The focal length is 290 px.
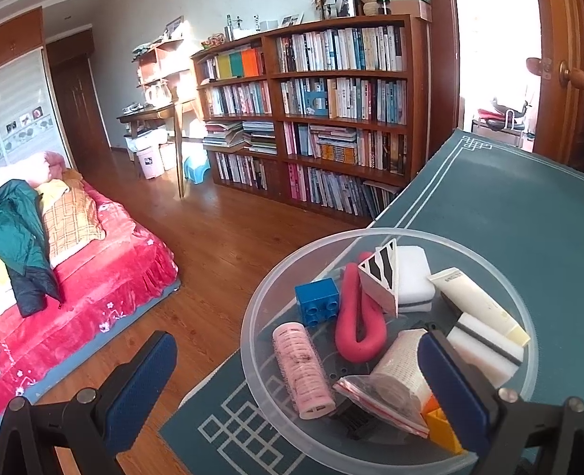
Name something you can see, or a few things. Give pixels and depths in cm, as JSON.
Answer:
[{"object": "blue brick", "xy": [316, 301], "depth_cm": 21.5}]

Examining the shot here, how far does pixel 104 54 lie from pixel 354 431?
5091mm

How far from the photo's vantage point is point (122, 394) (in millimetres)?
62

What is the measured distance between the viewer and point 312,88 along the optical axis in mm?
1356

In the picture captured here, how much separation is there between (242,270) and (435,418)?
130.3cm

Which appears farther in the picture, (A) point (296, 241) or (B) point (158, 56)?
(B) point (158, 56)

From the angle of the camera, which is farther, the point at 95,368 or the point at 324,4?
the point at 324,4

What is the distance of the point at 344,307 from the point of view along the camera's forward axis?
222mm

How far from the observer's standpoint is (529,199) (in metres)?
0.34

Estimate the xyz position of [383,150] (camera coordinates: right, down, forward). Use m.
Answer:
(0.434, -0.417, 1.298)

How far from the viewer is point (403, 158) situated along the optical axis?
1.25m

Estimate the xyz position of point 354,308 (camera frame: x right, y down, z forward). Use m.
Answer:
(0.048, 0.055, 0.218)

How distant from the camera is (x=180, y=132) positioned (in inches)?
76.12

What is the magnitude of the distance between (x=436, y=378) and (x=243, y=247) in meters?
1.48

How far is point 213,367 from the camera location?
0.94m

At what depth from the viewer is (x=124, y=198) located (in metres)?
2.42

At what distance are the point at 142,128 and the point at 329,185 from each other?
7.155 ft

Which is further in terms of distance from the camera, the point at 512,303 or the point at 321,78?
the point at 321,78
